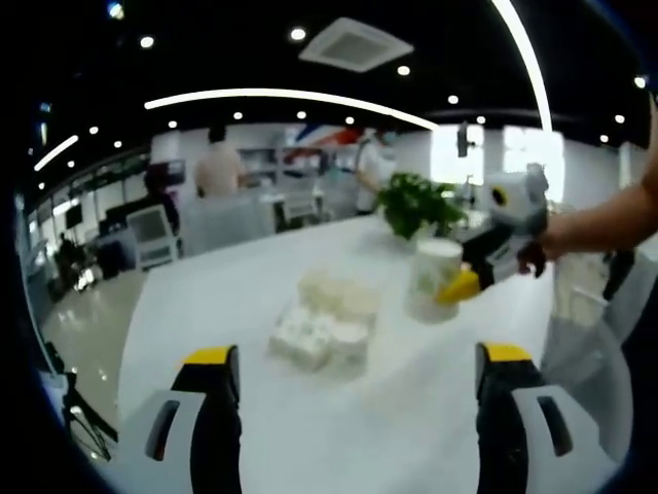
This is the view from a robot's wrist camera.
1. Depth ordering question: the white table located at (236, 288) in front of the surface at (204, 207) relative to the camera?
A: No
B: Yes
B
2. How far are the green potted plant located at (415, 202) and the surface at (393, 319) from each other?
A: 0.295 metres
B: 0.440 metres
B
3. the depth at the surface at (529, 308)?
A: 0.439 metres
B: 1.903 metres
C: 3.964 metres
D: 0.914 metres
A
